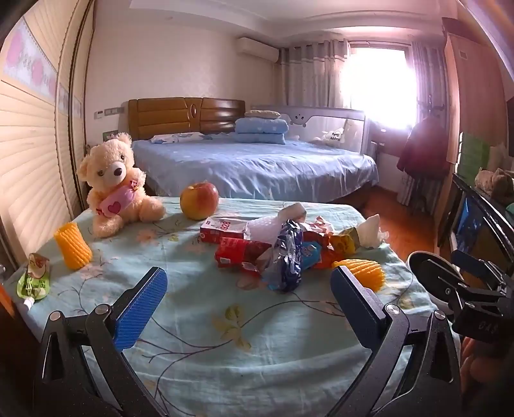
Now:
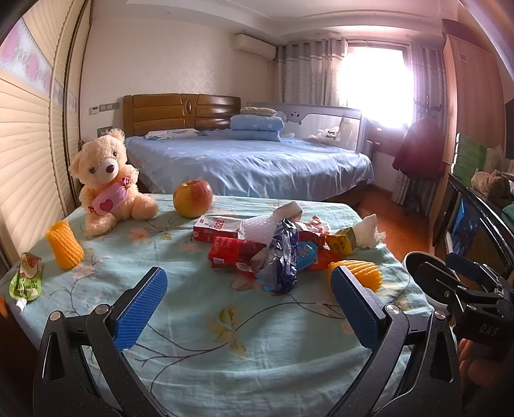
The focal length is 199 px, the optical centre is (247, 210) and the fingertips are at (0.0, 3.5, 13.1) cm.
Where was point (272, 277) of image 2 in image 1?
[277, 275]
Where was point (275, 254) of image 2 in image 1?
[280, 253]
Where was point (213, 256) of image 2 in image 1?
[220, 256]
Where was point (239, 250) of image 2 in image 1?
[245, 250]
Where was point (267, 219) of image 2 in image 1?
[272, 220]
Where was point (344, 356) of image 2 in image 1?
[347, 353]
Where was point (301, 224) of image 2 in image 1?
[305, 225]
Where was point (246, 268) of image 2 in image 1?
[251, 268]
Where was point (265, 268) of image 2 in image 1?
[270, 267]
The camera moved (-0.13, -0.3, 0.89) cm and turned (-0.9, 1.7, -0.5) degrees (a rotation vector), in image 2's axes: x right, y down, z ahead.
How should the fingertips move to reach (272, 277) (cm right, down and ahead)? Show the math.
Match in image 1: (277, 275)
Lens distortion: small
Corrected for the turn = (277, 275) rotated by (0.9, -1.7, 0.5) degrees = (270, 272)
Disparity in y = 272 − 277 = -5 px, too small to triangulate
Depth ≈ 23.4 cm
Right of the camera ≈ 3.1 cm
Down from the camera ≈ 8.2 cm
From the fingertips = (right, down, depth) − fingertips = (3.1, 8.2, 23.4) − (0.0, 3.5, 13.1) = (3.1, 4.7, 10.3) cm
Is that point where the fingertips would close? no
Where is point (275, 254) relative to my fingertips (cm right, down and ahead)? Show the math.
Match in image 1: (280, 253)
Lens distortion: small
Corrected for the turn = (280, 253) rotated by (0.9, -1.7, 0.5) degrees = (274, 250)
Disparity in y = 250 − 254 = -4 px, too small to triangulate
Depth ≈ 24.5 cm
Right of the camera = (x − centre x) × depth ÷ focal length = (275 − 247) × 24.5 ÷ 199 = 3.4 cm
Down from the camera = (y − centre y) × depth ÷ focal length = (254 − 210) × 24.5 ÷ 199 = 5.4 cm
From the fingertips = (right, down, depth) − fingertips = (3.4, 5.4, 24.5) − (0.0, 3.5, 13.1) = (3.4, 1.9, 11.4) cm
Is that point where the fingertips would close? no
